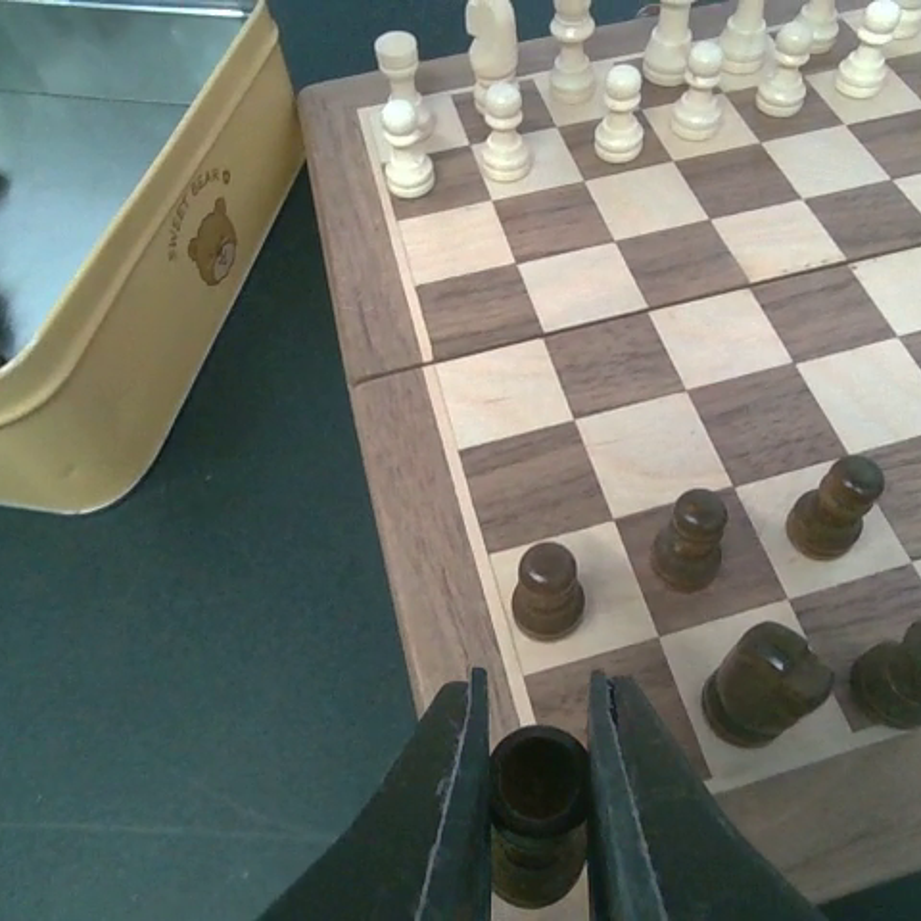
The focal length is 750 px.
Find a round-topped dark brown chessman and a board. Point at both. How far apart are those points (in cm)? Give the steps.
Round-topped dark brown chessman: pixel (772, 680), depth ~ 12.4 cm
Board: pixel (891, 279), depth ~ 21.2 cm
Offset across the image ~ 11.0 cm
Depth offset = 21.2 - 12.4 = 8.8 cm
Straight-line distance = sqrt(offset across the image**2 + depth offset**2) = sqrt(11.0**2 + 8.8**2) = 14.1 cm
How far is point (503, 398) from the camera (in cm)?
19.7
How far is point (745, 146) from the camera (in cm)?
24.5
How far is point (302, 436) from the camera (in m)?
0.224
